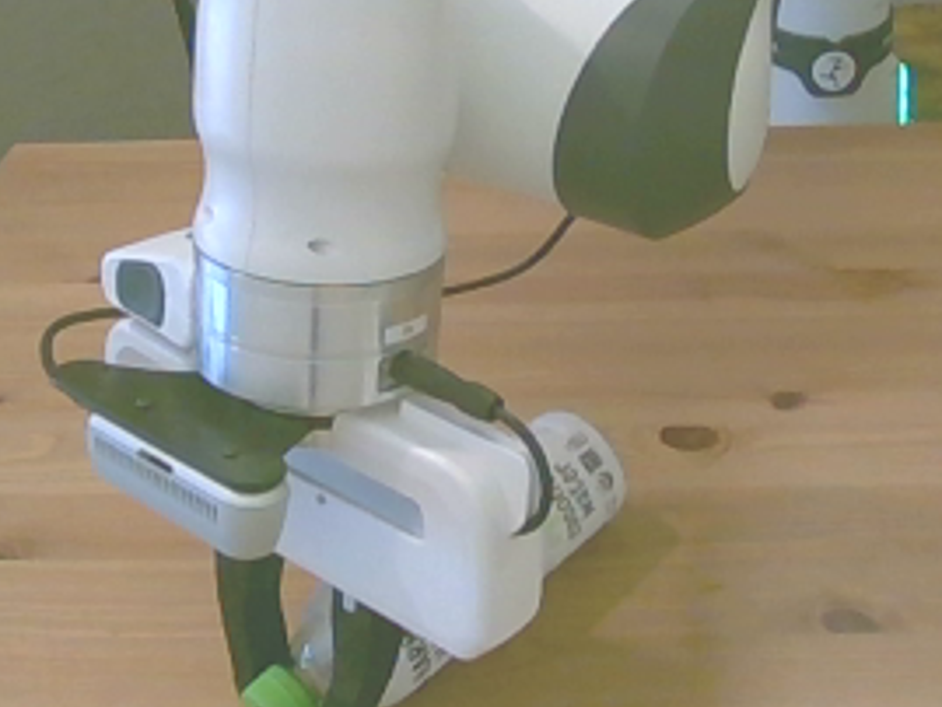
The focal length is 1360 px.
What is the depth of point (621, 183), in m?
0.476
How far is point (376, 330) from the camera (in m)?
0.456
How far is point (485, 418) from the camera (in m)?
0.446
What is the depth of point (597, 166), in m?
0.478
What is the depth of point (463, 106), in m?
0.491
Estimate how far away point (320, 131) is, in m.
0.422
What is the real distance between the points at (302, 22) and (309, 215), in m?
0.063
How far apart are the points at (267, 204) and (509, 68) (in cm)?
9.9
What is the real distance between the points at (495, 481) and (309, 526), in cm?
8.6
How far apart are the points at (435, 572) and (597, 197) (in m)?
0.141
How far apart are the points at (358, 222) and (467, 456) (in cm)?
8.5
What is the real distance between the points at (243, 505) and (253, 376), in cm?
8.3
